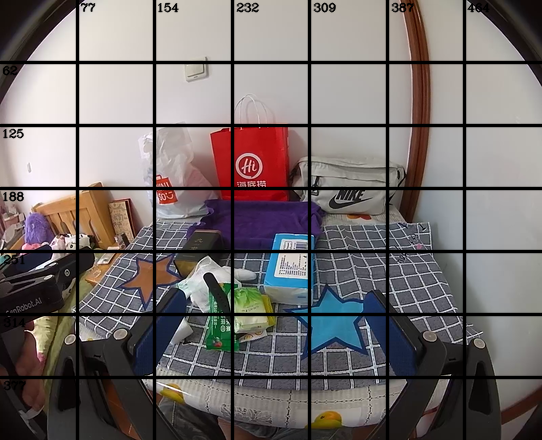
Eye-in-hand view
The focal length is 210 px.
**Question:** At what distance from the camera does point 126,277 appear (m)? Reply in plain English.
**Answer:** Maybe 0.448 m.

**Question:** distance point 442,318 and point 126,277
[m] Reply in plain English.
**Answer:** About 0.759 m, straight-line.

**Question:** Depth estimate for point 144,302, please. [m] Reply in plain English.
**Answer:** Looks like 0.386 m.

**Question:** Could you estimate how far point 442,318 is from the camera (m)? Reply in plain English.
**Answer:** Around 0.293 m.

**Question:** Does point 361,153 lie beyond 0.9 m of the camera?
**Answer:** no

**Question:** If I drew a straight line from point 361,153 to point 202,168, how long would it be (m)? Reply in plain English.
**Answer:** Roughly 0.611 m.

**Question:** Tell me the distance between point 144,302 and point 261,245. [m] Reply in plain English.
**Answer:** 0.318 m or so.

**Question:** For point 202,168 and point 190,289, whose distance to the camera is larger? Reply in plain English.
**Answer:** point 202,168

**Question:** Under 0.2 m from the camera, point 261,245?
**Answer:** no

